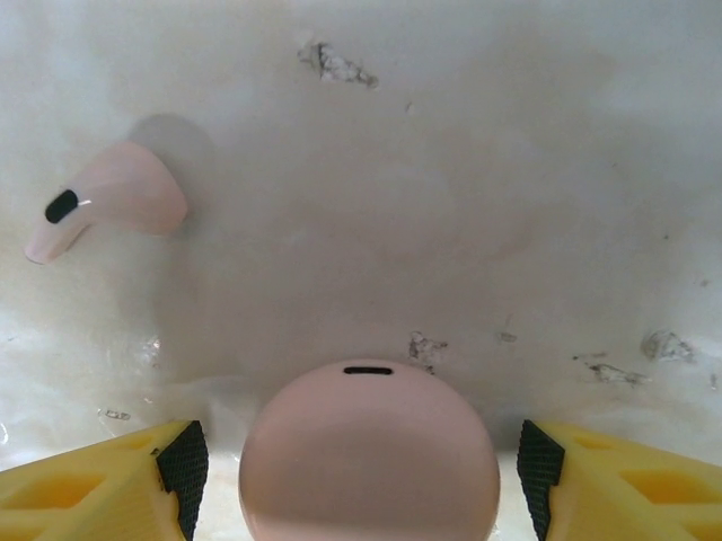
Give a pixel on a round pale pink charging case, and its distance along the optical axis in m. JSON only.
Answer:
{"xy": [369, 457], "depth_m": 0.075}

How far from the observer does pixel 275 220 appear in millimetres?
81

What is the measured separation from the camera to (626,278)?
0.268ft

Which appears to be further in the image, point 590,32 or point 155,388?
point 155,388

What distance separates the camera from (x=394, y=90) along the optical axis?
0.240 ft

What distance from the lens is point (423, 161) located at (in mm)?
77

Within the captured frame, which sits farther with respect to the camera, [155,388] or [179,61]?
[155,388]

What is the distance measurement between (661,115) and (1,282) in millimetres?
125

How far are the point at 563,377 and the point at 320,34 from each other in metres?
0.078

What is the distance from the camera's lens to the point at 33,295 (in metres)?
0.088

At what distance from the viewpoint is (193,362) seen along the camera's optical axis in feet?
0.298

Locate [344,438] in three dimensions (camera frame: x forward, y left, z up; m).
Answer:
(0.075, 0.003, -0.028)

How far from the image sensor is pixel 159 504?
0.074 meters

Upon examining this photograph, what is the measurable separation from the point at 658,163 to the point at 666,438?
5.8cm

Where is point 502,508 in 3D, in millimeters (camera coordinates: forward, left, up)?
(100, -32, -53)

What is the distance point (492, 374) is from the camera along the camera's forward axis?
89mm

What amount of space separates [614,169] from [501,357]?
1.57 inches
